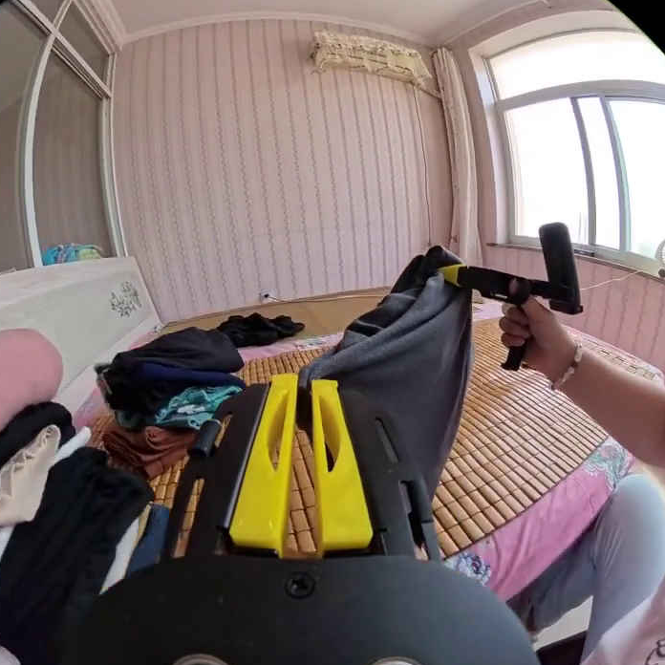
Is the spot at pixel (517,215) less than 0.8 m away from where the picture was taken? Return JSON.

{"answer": false}

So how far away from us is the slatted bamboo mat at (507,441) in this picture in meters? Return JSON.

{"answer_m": 0.47}

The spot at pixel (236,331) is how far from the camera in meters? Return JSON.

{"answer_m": 1.13}

